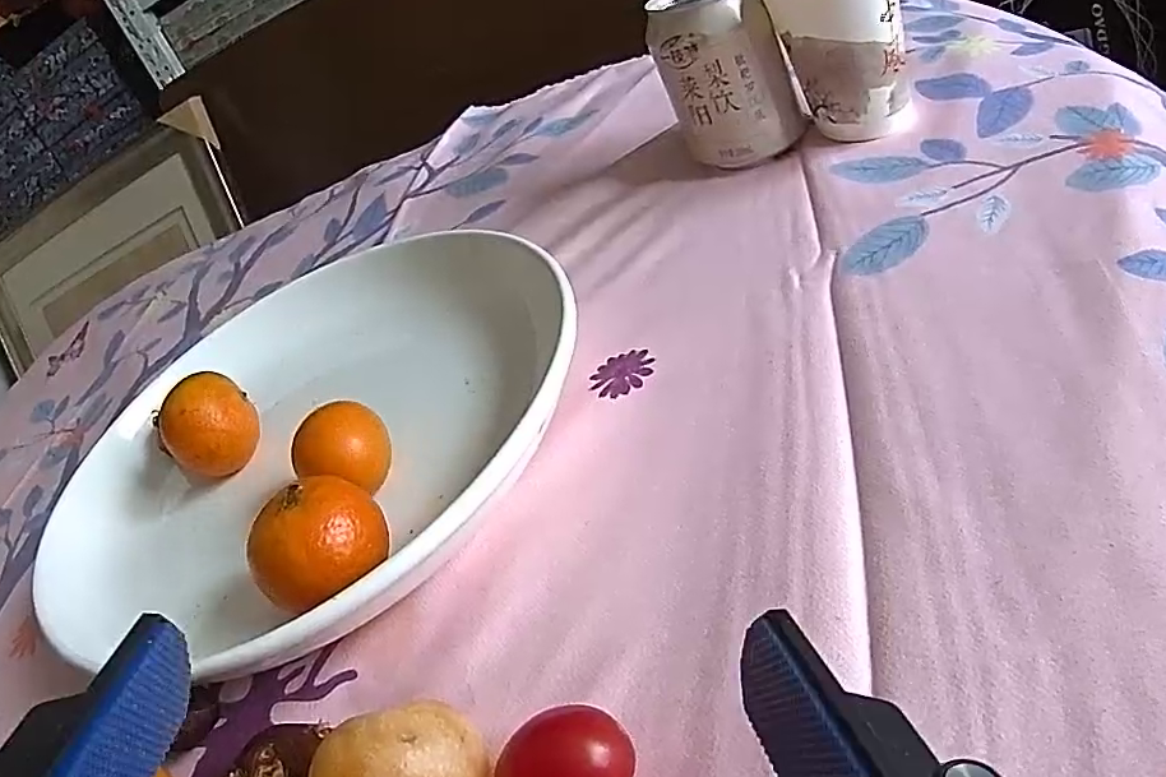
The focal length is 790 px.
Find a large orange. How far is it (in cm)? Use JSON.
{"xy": [318, 533], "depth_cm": 22.6}
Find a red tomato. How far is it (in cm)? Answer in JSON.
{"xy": [565, 769], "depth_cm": 15.5}
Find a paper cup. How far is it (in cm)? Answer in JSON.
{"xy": [834, 9], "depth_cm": 28.6}
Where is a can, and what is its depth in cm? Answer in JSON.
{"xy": [715, 50], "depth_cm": 32.7}
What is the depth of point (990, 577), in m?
0.154
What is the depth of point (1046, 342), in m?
0.188
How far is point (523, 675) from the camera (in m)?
0.207
